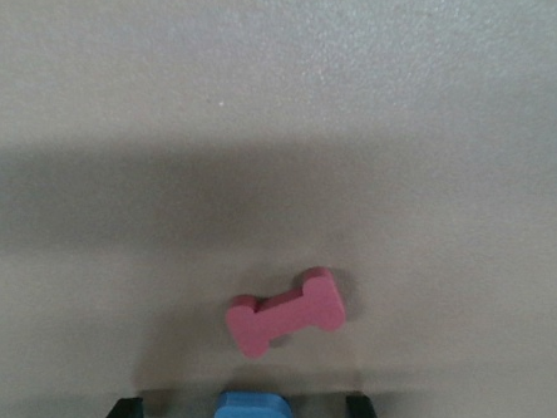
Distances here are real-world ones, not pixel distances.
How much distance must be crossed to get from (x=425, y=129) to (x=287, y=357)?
3.02 inches

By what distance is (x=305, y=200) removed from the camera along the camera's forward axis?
13.5 centimetres

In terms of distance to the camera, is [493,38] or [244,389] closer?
[493,38]

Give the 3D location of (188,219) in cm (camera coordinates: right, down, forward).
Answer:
(-2.5, 0.3, 13.6)

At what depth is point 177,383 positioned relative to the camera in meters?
0.148

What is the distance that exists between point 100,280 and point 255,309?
0.046m

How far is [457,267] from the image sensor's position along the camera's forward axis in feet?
0.454

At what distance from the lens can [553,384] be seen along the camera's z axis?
146mm

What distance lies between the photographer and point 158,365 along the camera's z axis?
14.7cm

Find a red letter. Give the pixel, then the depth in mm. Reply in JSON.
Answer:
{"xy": [286, 313], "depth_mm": 135}

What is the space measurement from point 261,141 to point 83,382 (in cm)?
9.4

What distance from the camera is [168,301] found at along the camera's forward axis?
0.466 ft

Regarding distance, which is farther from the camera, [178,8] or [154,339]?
[154,339]

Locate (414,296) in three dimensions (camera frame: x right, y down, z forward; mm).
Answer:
(40, 26, 140)

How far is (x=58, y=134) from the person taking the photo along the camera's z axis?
0.132m

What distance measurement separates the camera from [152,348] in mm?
145

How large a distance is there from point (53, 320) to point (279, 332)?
6.9cm
